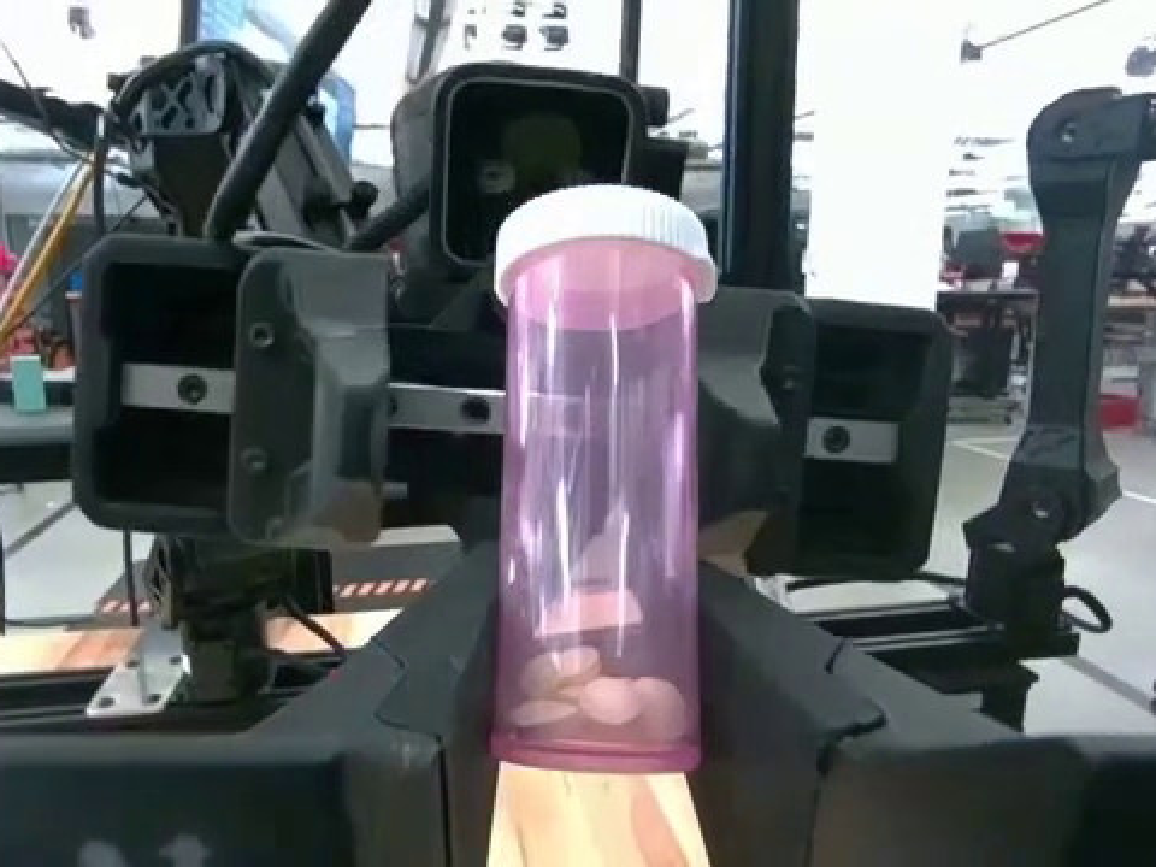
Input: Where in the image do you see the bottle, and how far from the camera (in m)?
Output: (603, 482), 0.09 m
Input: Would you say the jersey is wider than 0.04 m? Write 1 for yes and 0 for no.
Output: I don't see the jersey anywhere in the frame.
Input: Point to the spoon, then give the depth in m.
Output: I don't see any spoon in this image.
